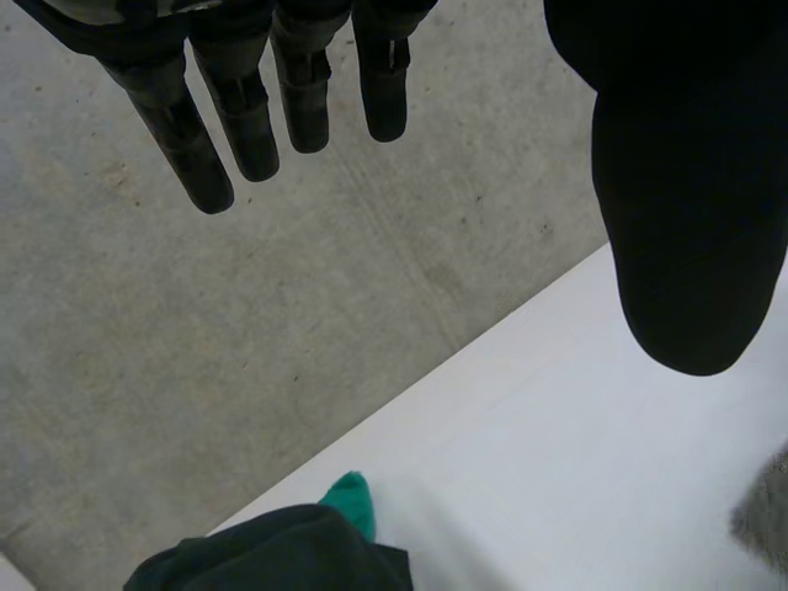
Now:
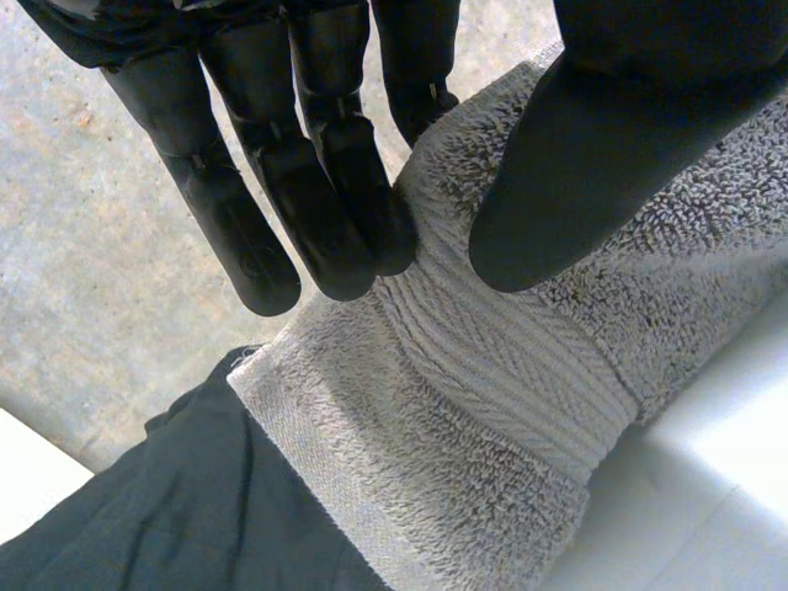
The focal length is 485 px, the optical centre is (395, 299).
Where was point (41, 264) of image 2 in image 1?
[25, 319]
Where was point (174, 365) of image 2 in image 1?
[144, 451]
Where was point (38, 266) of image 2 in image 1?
[21, 321]
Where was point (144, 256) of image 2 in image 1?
[142, 330]
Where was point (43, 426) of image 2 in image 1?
out of view
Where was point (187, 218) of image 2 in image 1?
[198, 298]
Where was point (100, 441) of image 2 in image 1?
[34, 528]
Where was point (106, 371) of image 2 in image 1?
[65, 448]
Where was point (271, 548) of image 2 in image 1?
out of view
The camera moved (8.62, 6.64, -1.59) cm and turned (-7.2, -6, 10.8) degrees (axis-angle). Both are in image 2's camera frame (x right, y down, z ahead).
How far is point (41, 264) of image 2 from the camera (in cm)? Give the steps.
Match in image 1: (25, 319)
Lens distortion: small
With the camera's turn undone = (25, 319) rotated by (7.2, 6, -10.8) degrees = (105, 318)
Parallax in x = 105 − 41 = 64 px
Pixels from centre = 105 − 395 = -290 px
Depth = (focal length × move right − pixels from centre × move ahead) / parallax = (485 × 8.62 − (-290) × (-1.59)) / 64 = (4180.7 − 461.1) / 64 = 3719.6 / 64 = 58.1 cm
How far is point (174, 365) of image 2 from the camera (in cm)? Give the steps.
Match in image 1: (144, 451)
Lens distortion: small
With the camera's turn undone = (144, 451) rotated by (7.2, 6, -10.8) degrees = (237, 417)
Parallax in x = 237 − 174 = 63 px
Pixels from centre = 237 − 395 = -158 px
Depth = (focal length × move right − pixels from centre × move ahead) / parallax = (485 × 8.62 − (-158) × (-1.59)) / 63 = (4180.7 − 251.22) / 63 = 3929.48 / 63 = 62.4 cm
